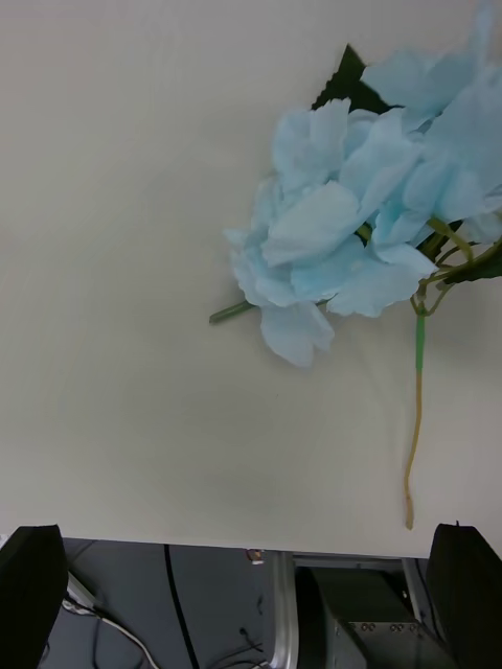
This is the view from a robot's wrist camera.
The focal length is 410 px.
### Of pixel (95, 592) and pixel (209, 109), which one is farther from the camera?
Pixel (95, 592)

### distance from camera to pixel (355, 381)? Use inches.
10.7 inches

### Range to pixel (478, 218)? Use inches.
6.0 inches

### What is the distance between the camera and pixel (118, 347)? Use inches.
9.6 inches

